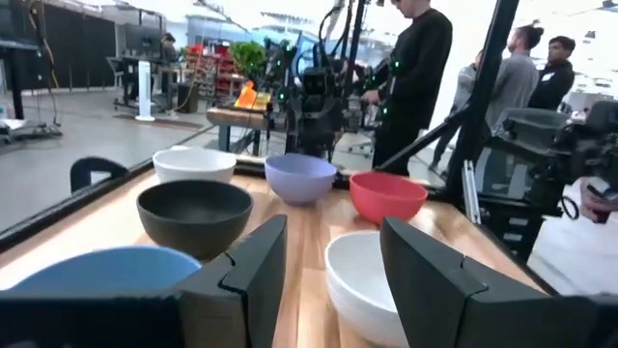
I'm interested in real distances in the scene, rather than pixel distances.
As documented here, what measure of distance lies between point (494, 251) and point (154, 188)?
564mm

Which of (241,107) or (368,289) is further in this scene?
(241,107)

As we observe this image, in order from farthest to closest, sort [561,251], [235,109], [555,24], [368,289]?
[555,24], [561,251], [235,109], [368,289]

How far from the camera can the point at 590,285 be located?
2.18 meters

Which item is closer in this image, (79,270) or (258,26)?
(79,270)

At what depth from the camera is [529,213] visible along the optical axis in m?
0.77

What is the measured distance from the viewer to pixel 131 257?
295 mm

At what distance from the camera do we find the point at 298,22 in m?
4.14

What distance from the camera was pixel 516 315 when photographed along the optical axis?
4.8 centimetres

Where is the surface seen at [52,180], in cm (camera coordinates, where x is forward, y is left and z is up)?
(256.1, 214.0, -2.7)

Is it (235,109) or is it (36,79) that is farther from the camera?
(36,79)

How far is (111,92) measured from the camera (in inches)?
200.29

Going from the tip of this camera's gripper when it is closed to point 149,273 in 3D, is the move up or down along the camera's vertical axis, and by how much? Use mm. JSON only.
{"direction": "down", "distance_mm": 73}

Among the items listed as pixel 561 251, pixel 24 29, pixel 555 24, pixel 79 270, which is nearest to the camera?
pixel 79 270

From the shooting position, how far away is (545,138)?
0.77 meters

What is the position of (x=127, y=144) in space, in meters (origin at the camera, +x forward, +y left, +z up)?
(3.551, 2.093, 0.372)

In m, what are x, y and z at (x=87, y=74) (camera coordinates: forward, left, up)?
(4.651, 3.363, 1.534)

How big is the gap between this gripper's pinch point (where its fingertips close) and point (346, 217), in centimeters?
49.9

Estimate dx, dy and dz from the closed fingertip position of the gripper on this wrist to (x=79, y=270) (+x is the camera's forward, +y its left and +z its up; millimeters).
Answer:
(158, 211, -62)

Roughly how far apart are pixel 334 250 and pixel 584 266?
304.2cm

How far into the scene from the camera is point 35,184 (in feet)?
8.05

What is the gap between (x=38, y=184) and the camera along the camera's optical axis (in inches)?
97.11

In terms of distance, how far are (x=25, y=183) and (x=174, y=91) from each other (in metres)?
2.74

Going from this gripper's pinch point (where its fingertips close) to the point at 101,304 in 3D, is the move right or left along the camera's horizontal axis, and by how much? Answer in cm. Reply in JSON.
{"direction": "left", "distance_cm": 3.4}

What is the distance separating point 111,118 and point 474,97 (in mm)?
5177

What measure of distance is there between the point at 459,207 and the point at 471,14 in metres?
3.38

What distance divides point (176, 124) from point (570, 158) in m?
4.80
